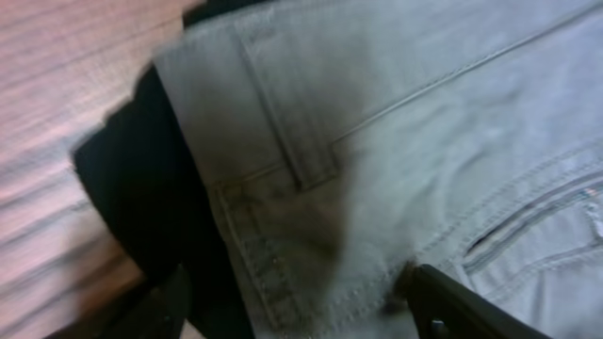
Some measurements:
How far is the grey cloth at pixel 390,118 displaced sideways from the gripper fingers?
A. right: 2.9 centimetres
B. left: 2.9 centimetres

A

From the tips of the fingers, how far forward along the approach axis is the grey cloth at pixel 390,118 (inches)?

0.9 inches.

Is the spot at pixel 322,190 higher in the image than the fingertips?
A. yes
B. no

A

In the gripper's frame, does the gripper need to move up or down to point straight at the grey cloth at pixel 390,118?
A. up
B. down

A

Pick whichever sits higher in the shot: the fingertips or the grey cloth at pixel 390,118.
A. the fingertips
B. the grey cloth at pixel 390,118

B

